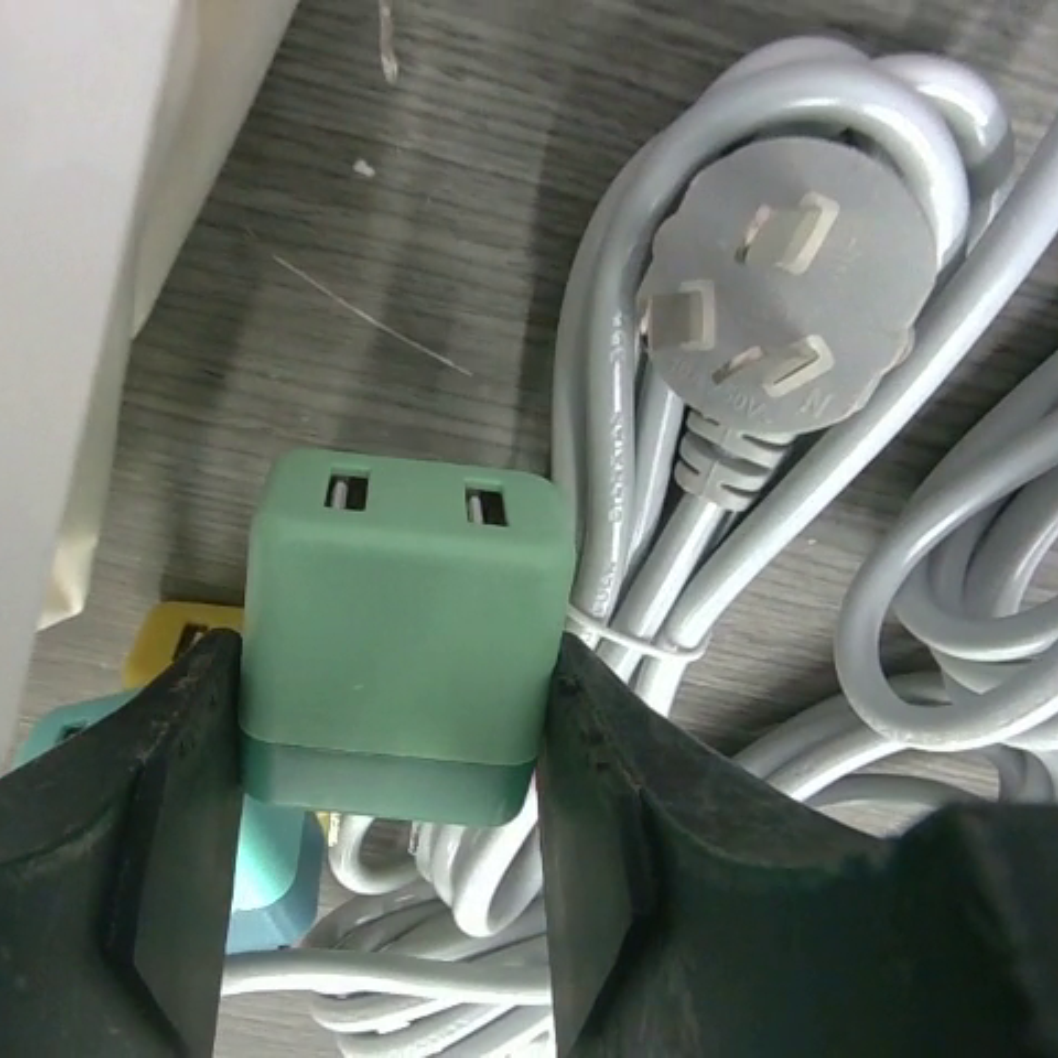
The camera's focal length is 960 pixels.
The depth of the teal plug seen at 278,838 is 6.2 inches.
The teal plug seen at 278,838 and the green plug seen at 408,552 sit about 2.7 inches from each other.
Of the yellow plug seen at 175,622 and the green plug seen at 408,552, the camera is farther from the yellow plug.
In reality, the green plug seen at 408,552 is 1.5 inches wide.
